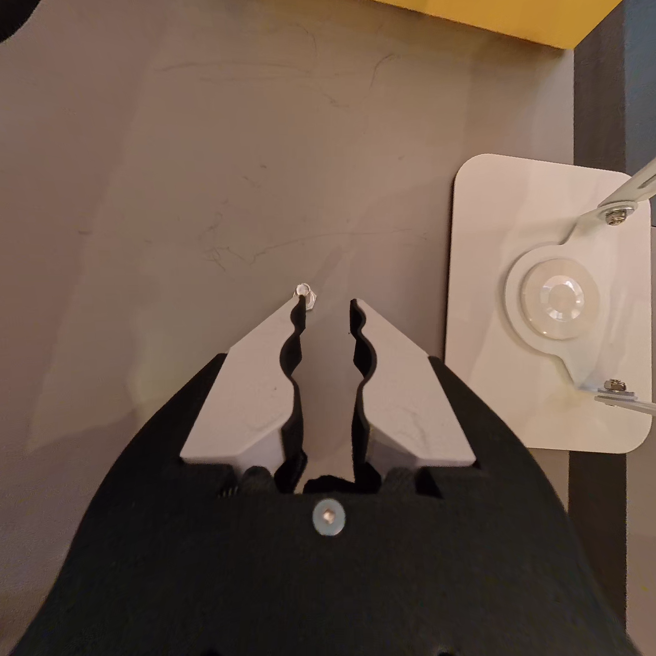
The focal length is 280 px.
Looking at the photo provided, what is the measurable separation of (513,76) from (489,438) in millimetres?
313

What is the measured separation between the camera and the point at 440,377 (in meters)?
0.086

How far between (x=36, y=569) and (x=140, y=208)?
250mm

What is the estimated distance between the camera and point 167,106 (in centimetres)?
20.8

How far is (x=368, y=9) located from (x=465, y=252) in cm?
21.7

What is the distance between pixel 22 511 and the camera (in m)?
0.180

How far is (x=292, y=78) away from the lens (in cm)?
21.7

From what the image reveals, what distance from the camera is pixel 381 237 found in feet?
0.702

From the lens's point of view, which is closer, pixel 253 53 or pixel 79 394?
pixel 79 394

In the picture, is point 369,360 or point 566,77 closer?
point 369,360

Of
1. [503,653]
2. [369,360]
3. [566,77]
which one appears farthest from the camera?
[566,77]

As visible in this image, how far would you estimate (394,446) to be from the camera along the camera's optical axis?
6.6cm

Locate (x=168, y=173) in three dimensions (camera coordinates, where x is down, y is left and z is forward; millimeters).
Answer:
(-115, 118, 205)

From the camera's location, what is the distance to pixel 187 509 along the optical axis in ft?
0.176

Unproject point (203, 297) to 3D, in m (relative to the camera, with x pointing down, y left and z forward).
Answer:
(-0.022, 0.090, 0.200)

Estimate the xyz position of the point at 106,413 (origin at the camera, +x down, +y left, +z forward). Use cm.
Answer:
(5.8, 15.2, 18.9)

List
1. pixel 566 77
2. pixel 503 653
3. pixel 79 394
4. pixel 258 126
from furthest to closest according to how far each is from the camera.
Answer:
pixel 566 77
pixel 258 126
pixel 79 394
pixel 503 653

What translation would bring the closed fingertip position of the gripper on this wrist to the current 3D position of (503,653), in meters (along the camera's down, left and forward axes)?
(0.058, -0.023, -0.116)

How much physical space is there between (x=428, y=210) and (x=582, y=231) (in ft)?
0.406

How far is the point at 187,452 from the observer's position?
64 mm

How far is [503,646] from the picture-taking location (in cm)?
3.7

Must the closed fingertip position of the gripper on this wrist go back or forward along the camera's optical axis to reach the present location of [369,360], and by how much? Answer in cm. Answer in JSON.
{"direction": "back", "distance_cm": 5.4}

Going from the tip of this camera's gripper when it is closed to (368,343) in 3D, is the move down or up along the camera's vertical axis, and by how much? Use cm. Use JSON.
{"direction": "down", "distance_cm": 2.0}

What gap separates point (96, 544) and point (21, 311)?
0.225 metres

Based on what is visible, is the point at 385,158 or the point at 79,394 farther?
the point at 385,158

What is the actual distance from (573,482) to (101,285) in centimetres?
37.9

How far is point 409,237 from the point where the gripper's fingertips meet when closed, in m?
0.106
